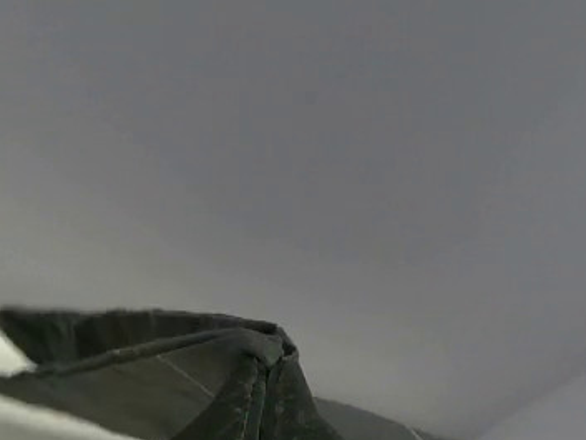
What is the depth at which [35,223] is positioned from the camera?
0.543 meters

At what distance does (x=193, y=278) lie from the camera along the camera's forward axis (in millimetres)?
621

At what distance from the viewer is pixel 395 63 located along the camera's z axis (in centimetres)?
50.0

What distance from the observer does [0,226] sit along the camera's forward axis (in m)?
0.538

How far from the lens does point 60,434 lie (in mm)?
555

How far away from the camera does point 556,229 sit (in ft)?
2.192

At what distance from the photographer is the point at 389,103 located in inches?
20.63

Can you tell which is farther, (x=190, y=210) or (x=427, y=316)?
(x=427, y=316)

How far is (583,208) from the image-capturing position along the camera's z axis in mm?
652

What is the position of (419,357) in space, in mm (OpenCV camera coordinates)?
(157, 171, 791)

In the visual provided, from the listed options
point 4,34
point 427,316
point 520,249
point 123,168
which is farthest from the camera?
point 427,316

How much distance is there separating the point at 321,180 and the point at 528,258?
27.2 cm

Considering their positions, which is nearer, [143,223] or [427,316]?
[143,223]

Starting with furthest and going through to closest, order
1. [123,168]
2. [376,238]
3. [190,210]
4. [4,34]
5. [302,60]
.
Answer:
1. [376,238]
2. [190,210]
3. [123,168]
4. [302,60]
5. [4,34]

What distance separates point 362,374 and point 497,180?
315 mm

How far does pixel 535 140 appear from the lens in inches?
22.69

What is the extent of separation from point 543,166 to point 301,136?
23.5 centimetres

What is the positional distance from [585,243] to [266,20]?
1.425 ft

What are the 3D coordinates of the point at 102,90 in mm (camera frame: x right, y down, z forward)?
(-135, -90, 473)

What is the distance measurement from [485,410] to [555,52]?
0.583 m

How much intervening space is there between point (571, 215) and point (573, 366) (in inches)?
12.66

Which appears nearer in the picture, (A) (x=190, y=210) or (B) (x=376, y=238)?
(A) (x=190, y=210)

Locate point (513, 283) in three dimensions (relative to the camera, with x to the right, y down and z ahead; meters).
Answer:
(0.247, 0.071, 0.720)
